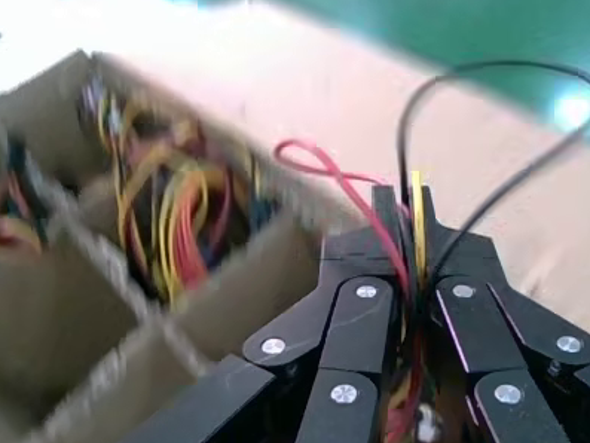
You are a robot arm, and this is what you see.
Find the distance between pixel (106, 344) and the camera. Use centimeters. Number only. 36.0
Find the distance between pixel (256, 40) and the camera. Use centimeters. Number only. 39.0
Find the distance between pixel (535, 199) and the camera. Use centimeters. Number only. 26.8
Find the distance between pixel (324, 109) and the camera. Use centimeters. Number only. 33.4
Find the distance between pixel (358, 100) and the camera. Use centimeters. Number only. 33.5
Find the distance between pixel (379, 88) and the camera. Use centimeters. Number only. 34.0
